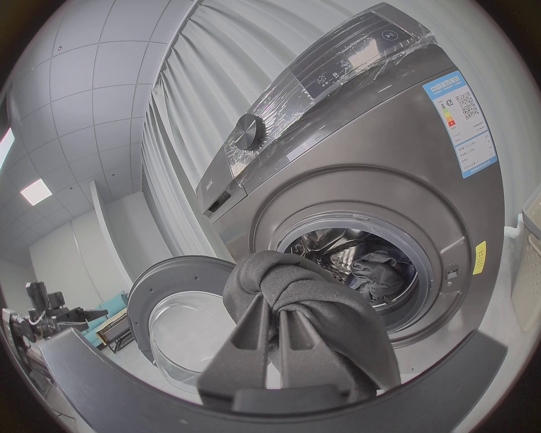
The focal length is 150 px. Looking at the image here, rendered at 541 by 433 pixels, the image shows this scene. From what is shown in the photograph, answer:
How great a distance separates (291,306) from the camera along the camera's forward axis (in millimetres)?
69

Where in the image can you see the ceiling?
(95, 74)

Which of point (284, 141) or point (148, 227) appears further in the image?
point (148, 227)

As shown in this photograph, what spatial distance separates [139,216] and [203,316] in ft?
15.997

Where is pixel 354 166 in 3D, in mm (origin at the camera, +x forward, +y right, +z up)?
(160, 104, 61)

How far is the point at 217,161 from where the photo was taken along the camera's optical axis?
1.011 feet

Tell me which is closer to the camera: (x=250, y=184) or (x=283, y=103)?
(x=283, y=103)

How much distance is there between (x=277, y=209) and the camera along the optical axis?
270mm

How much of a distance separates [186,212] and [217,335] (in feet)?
4.437

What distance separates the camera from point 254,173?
0.827 feet

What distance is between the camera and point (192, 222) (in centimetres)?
134.5

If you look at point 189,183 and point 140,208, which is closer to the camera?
point 189,183

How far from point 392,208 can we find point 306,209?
0.128 metres

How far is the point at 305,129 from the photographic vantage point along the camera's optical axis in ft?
0.564

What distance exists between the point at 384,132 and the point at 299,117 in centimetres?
10.4

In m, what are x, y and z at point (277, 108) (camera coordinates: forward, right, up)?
(0.180, 0.011, 0.154)

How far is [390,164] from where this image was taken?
0.133 m

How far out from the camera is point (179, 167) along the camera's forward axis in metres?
1.326
